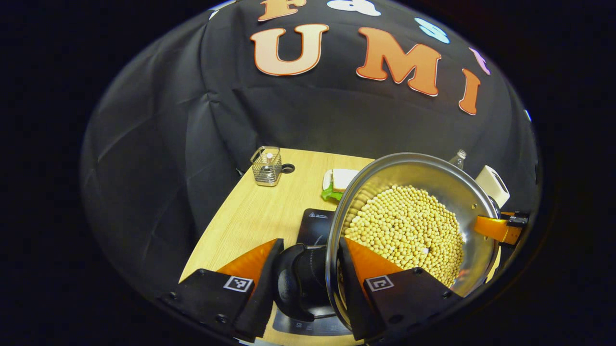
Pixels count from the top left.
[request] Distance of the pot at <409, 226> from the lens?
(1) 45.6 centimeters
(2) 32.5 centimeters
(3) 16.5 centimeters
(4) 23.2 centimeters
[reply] 3
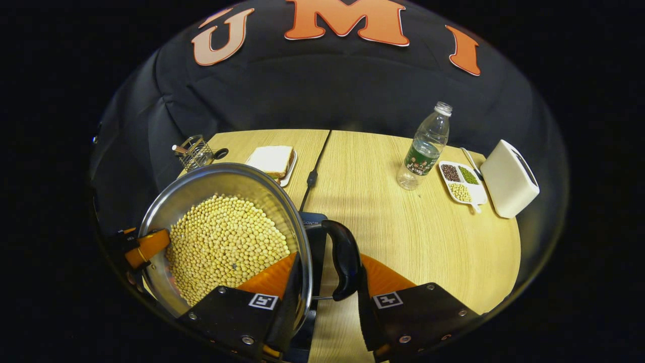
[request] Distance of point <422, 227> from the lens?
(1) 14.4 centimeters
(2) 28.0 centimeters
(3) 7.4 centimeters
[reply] 2
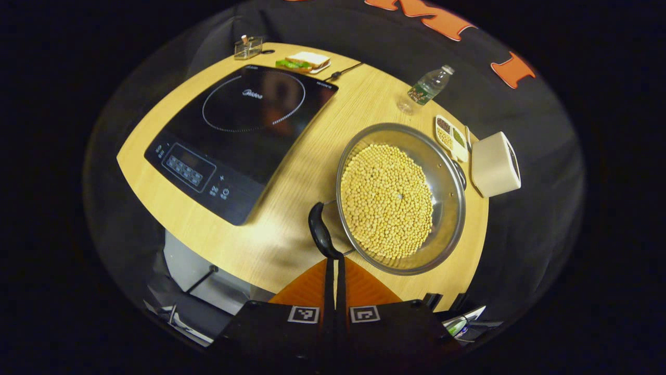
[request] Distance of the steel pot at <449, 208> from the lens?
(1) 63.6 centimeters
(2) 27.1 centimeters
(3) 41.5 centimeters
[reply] 2
